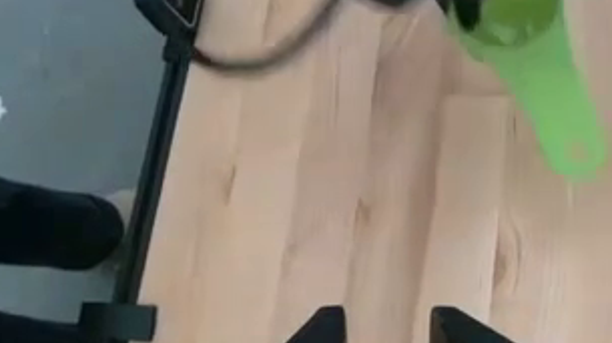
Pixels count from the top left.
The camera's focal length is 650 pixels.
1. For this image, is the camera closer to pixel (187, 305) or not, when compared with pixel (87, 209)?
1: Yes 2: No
1
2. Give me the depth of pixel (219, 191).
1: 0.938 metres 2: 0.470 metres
2
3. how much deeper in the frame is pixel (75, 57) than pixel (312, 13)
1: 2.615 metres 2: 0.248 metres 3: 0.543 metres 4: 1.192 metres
4
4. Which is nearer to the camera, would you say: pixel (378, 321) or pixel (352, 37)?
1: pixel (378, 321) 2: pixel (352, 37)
1
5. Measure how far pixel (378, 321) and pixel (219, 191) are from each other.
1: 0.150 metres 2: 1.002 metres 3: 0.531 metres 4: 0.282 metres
1
